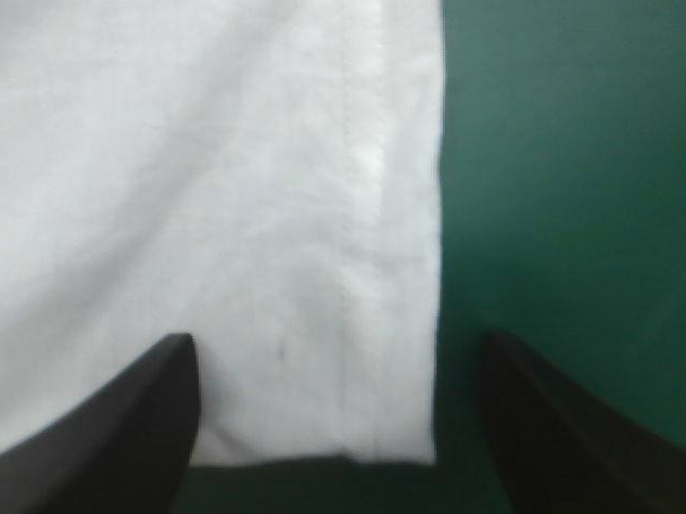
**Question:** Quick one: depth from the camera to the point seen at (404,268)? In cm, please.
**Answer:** It's about 11.9 cm away.

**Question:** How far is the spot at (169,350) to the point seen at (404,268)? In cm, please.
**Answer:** About 5.2 cm, straight-line.

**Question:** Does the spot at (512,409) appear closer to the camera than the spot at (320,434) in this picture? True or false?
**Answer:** true

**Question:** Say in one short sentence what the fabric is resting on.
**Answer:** The white cloth is lying on a dark green surface.

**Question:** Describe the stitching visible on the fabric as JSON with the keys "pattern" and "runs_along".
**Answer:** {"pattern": "a faint straight line of stitches", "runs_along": "the right edge of the fabric"}

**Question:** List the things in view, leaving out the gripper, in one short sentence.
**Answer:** A white cloth and a dark green surface are in view.

